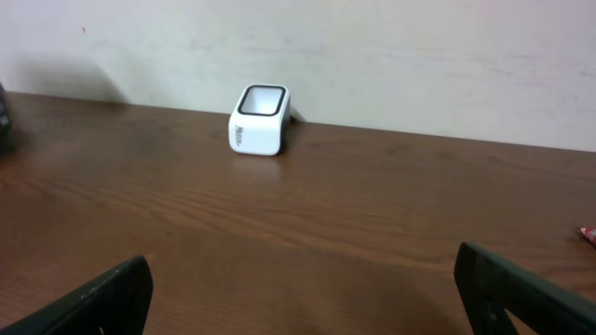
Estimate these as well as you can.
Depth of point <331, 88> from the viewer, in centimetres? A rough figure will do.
59 centimetres
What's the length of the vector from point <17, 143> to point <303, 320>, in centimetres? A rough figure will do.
63 centimetres
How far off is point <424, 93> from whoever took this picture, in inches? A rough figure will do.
22 inches
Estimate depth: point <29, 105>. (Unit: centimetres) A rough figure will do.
74 centimetres
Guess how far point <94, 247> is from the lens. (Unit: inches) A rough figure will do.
13 inches
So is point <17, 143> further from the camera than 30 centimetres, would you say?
yes
